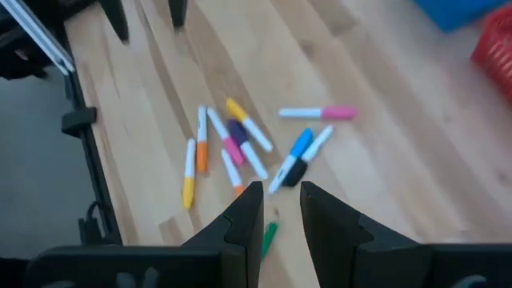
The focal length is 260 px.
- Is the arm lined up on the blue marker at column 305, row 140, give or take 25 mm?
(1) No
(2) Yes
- (1)
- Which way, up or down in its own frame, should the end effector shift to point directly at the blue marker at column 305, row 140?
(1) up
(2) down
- (2)
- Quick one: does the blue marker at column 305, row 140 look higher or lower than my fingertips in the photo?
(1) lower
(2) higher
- (2)
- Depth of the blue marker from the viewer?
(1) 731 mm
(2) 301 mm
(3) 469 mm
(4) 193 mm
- (2)
